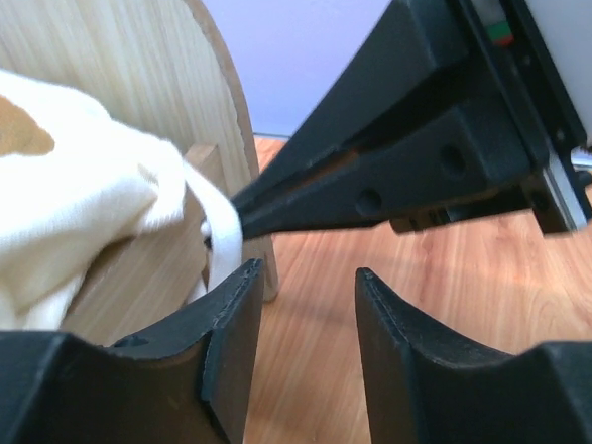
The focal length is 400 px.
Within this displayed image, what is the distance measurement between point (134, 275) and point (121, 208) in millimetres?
29

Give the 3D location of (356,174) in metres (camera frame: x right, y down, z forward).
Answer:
(0.018, -0.014, 0.119)

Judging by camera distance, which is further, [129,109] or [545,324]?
[545,324]

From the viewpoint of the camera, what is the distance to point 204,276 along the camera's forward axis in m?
0.205

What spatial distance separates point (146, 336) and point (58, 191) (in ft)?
0.268

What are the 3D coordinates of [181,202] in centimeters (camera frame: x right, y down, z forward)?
(-4.4, -0.8, 15.4)

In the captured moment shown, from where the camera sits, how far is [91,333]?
5.20 inches

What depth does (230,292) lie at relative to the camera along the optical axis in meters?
0.109

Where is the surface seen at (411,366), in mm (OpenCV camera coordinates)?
(20, 25, 66)

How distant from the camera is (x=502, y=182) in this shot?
0.280 feet

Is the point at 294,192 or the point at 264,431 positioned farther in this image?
the point at 264,431

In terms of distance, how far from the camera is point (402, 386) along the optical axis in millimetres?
72

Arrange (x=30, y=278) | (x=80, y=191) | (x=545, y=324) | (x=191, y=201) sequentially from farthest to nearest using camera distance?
1. (x=545, y=324)
2. (x=191, y=201)
3. (x=80, y=191)
4. (x=30, y=278)

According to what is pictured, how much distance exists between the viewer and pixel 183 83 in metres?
0.187

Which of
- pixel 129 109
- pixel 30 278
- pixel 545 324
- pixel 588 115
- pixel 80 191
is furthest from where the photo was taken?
pixel 545 324

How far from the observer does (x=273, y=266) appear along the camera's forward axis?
0.862 feet

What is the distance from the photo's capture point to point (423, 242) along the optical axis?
30.8cm

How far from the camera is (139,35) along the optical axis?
0.178m

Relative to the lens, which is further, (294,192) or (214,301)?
(294,192)

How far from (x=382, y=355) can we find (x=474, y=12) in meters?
0.081

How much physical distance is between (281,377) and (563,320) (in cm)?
17.9

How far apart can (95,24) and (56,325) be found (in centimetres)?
13.9

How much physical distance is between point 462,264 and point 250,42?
387mm
